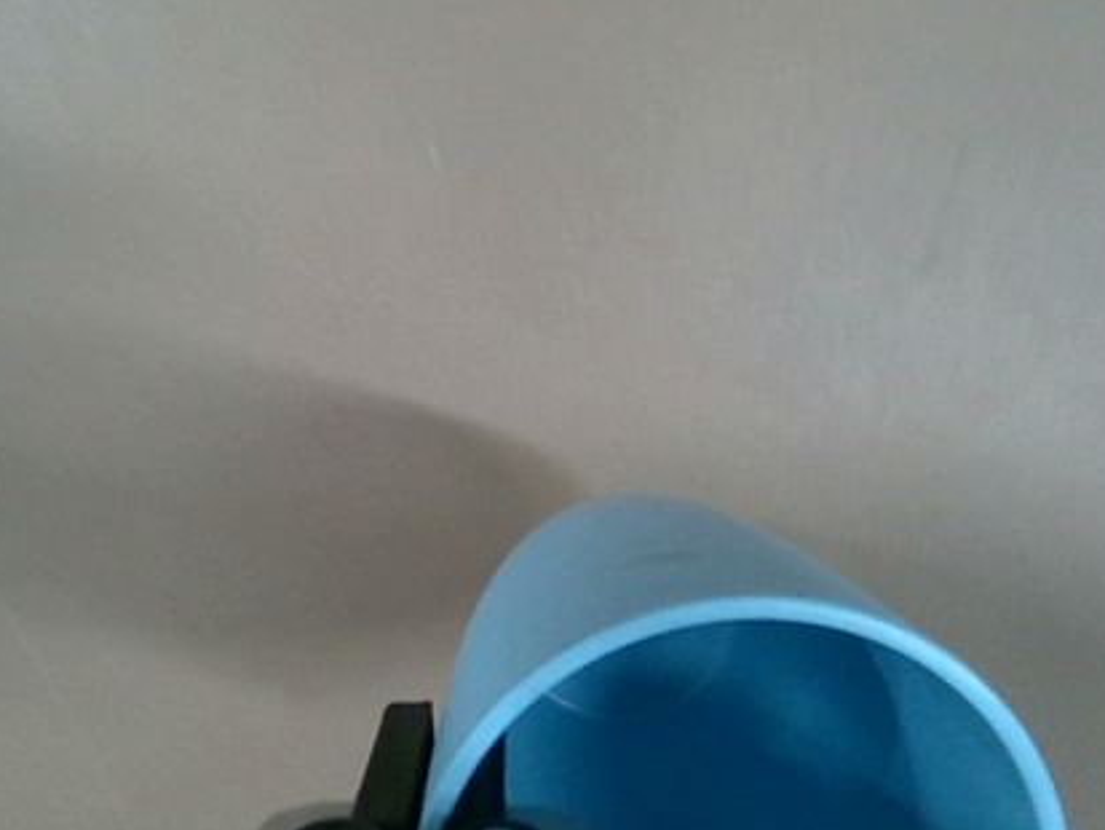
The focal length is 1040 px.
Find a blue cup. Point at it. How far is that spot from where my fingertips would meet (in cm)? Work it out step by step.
Where the fingertips would meet: pixel (440, 808), depth ≈ 16.4 cm
Blue cup: pixel (678, 678), depth ≈ 22.2 cm
Forward = object depth - fingertip depth = 22.2 - 16.4 = 5.8 cm
Right of the fingertips ≈ 4.7 cm
Down from the fingertips ≈ -0.6 cm
Straight-line distance = √(forward² + right² + down²) = √(5.8² + 4.7² + (-0.6)²) = 7.5 cm
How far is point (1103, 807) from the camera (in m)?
0.29
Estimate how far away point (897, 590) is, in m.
0.27
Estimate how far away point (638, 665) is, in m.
0.22
